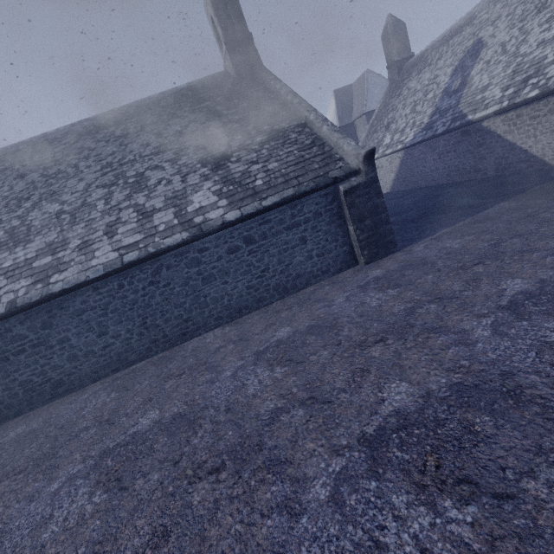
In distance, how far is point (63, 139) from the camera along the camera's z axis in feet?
38.6

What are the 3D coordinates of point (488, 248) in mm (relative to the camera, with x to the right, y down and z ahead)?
(5226, -716, 6840)

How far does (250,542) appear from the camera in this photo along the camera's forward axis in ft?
9.21

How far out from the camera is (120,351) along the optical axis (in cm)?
826

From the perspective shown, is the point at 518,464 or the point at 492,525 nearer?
the point at 492,525

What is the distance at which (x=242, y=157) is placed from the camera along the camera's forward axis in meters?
9.37

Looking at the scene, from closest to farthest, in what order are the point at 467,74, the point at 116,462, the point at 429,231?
the point at 116,462, the point at 429,231, the point at 467,74

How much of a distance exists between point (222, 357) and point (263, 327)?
133 centimetres

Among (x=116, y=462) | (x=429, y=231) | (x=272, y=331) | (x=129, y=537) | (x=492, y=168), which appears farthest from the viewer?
(x=492, y=168)

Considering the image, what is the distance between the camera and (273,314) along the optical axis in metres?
8.00

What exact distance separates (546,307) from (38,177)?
1509 centimetres

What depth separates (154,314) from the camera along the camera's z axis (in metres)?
8.23

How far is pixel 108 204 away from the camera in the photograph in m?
9.00

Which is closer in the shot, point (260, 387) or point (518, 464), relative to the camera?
point (518, 464)

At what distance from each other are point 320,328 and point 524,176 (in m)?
12.2

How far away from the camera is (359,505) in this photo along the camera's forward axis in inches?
108

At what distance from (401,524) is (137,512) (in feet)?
10.7

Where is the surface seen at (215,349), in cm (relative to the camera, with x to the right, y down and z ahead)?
(-161, 191, 731)

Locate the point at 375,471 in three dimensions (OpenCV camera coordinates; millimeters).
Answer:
(1061, 2099, 2992)

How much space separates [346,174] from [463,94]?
40.5ft

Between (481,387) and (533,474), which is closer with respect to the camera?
(533,474)

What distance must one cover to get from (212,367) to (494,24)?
22.2m

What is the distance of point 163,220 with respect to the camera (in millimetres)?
8320
